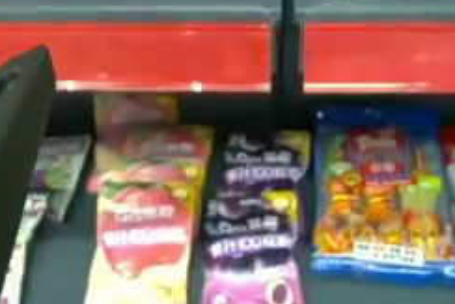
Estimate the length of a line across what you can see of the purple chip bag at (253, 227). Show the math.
Actual span ~ 11.2 cm
Endpoints: (204, 225), (299, 229)
Span in the image = sqrt((299 - 204)**2 + (229 - 225)**2) = 95 px
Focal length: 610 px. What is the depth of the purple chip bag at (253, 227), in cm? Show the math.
Depth = focal length * actual span / span in the image = 610 * 11.2 / 95 = 71.9 cm
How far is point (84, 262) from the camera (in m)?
0.716
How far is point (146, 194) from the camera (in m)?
0.723
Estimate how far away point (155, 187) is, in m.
0.728
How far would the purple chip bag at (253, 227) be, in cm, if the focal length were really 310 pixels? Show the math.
Depth = focal length * actual span / span in the image = 310 * 11.2 / 95 = 36.5 cm
